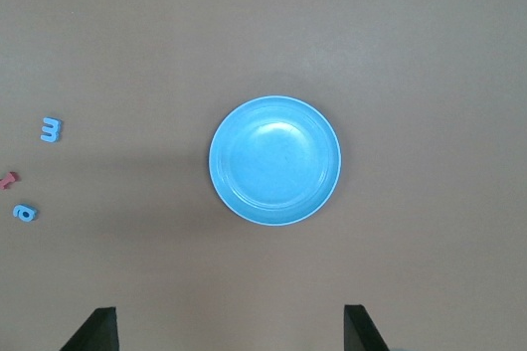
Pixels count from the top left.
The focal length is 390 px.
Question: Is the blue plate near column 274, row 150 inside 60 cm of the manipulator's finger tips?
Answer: yes

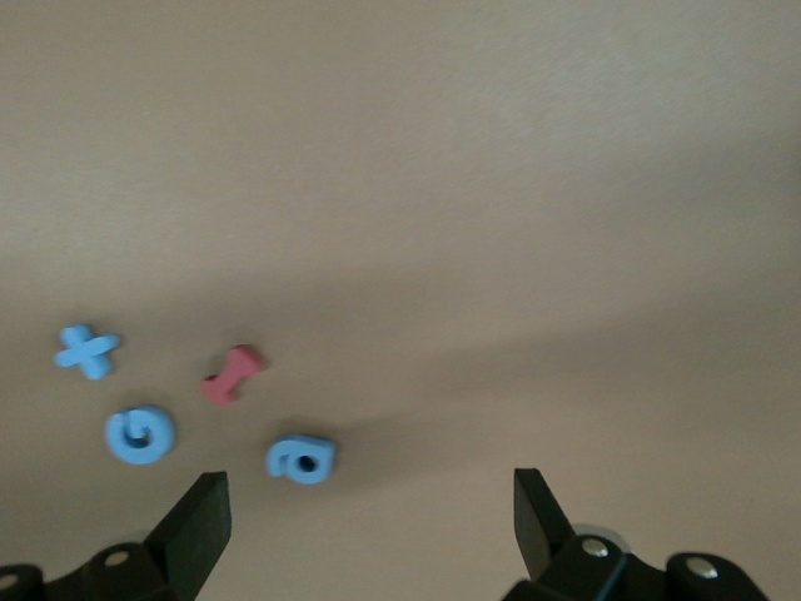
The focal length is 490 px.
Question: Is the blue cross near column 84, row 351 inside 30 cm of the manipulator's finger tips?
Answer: yes

